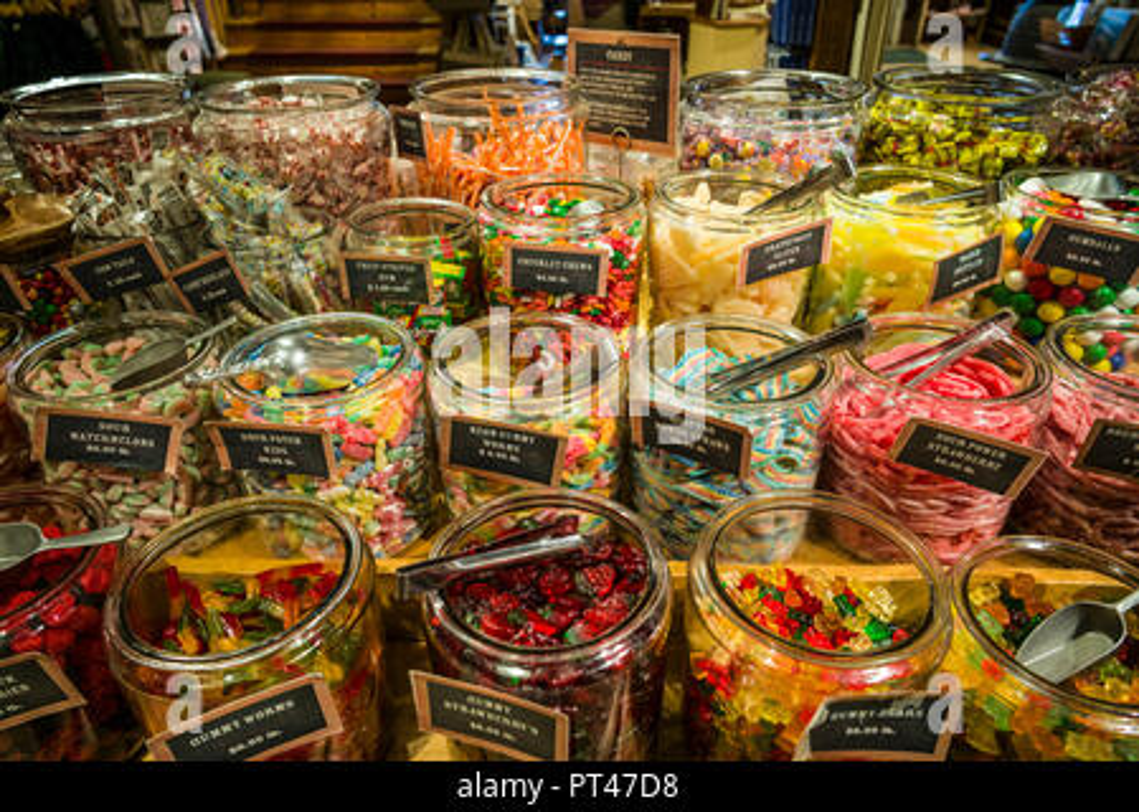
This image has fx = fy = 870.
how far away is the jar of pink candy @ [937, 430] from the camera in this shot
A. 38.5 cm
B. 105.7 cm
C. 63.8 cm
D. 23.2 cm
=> C
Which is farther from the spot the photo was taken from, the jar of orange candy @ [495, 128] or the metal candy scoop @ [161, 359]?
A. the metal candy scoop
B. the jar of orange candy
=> B
